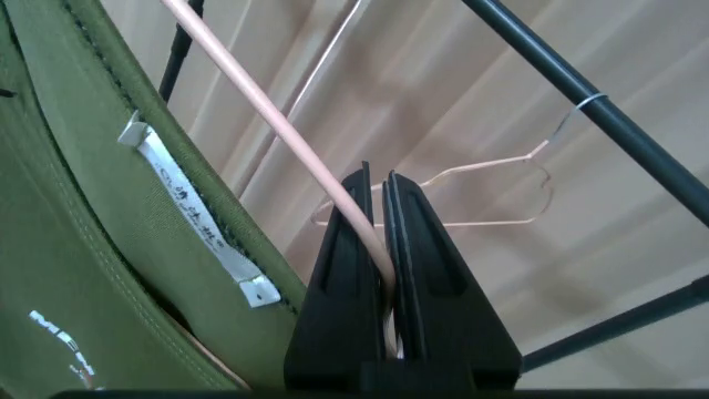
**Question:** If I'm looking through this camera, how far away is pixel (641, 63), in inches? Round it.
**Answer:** roughly 20 inches

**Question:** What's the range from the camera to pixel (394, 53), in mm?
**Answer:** roughly 680 millimetres

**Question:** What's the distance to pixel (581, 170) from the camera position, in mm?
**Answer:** roughly 627 millimetres

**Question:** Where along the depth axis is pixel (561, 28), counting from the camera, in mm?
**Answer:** roughly 540 millimetres

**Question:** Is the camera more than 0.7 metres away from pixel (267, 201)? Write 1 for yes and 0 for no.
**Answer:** 1

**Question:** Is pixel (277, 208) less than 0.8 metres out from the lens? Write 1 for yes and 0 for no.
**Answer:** 0

